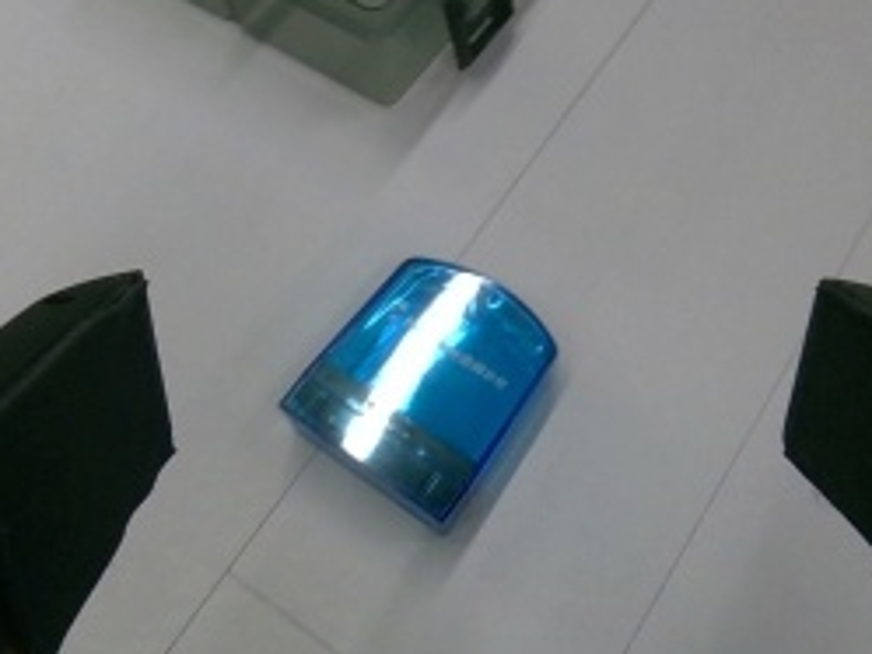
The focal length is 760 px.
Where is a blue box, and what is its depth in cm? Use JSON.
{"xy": [421, 386], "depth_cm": 18.8}
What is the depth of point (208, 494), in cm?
20.2
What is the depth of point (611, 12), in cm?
24.9
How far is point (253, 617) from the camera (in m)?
0.19
